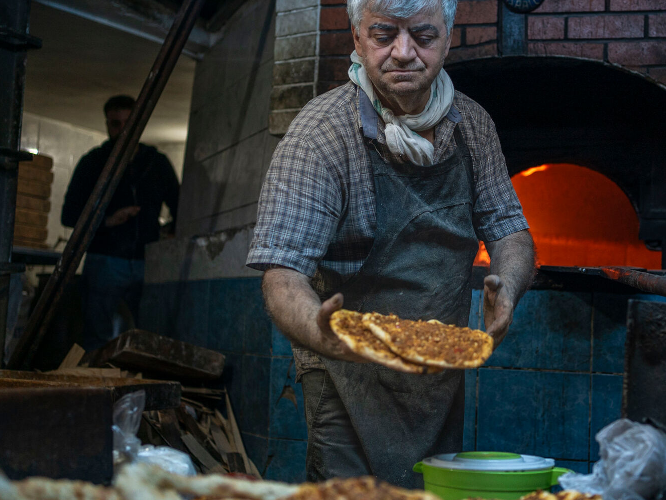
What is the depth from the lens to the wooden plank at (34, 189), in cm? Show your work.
Edges: (17, 184), (51, 191)
Actual size parallel to the image plane ~ 29.5 cm
Apparent size = sqrt((51 - 17)**2 + (191 - 184)**2) = 35 px
Focal length ~ 800 px
Distance from the camera = focal length * actual size / apparent size = 800 * 29.5 / 35 = 674.3 cm
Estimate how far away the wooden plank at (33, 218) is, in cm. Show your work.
Edges: (15, 214), (47, 220)
Actual size parallel to the image plane ~ 28.5 cm
Apparent size = sqrt((47 - 15)**2 + (220 - 214)**2) = 33 px
Distance from the camera = focal length * actual size / apparent size = 800 * 28.5 / 33 = 690.9 cm
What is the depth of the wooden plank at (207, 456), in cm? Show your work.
Edges: (183, 434), (222, 474)
Actual size parallel to the image plane ~ 28.1 cm
Apparent size = sqrt((222 - 183)**2 + (474 - 434)**2) = 56 px
Distance from the camera = focal length * actual size / apparent size = 800 * 28.1 / 56 = 401.4 cm
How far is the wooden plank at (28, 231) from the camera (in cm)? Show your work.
Edges: (13, 232), (47, 232)
Actual size parallel to the image plane ~ 29.0 cm
Apparent size = 47 - 13 = 34 px
Distance from the camera = focal length * actual size / apparent size = 800 * 29.0 / 34 = 682.4 cm
